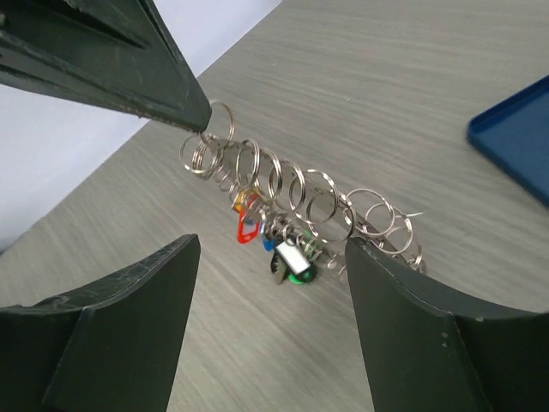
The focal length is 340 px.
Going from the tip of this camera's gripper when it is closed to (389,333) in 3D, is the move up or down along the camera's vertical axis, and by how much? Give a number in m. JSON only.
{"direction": "down", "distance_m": 0.018}

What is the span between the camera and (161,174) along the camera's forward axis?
1.470 feet

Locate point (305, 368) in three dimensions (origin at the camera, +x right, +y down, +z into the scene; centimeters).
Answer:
(2.3, 12.4, 25.3)

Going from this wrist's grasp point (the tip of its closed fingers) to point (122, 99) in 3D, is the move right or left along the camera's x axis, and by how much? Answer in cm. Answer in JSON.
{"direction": "left", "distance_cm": 5.4}

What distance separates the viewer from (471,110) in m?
0.33

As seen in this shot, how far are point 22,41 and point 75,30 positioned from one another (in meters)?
0.02

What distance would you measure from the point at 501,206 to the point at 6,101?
60.2cm

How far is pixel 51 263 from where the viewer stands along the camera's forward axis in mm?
429

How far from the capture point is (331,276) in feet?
0.94

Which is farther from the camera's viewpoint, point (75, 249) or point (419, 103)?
point (75, 249)

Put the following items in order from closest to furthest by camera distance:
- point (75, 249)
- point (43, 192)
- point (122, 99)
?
point (122, 99) → point (75, 249) → point (43, 192)

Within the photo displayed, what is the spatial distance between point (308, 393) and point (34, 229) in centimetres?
46.0

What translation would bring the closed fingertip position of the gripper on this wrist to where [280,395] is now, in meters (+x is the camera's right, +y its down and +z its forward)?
(0.007, 0.124, 0.100)

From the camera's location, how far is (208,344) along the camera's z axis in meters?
0.29

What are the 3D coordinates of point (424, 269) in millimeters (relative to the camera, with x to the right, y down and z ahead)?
(117, 50, 263)

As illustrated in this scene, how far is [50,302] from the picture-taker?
73 mm

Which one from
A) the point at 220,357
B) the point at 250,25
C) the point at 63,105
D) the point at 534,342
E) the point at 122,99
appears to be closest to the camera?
the point at 534,342

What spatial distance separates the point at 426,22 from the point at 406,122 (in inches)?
6.94

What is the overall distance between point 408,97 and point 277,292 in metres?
0.25

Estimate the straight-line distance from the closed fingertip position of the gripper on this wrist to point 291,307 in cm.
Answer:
15.2

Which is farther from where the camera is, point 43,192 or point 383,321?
point 43,192

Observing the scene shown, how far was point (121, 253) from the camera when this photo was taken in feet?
1.29

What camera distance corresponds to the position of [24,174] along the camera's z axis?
1.681 ft

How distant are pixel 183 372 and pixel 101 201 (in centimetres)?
28.4

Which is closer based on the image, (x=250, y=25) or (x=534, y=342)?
(x=534, y=342)

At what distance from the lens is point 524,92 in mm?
304

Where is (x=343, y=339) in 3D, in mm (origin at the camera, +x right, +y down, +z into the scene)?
(52, 102, 255)
